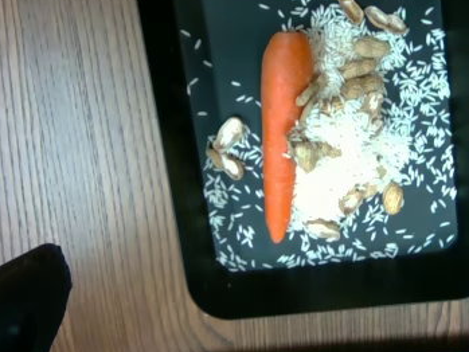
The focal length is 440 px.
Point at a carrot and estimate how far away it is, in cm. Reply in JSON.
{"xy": [289, 61], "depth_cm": 25.5}
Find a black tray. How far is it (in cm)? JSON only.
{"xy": [434, 276], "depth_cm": 29.5}
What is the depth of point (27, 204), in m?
0.31
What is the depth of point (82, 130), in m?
0.30
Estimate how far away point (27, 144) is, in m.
0.30
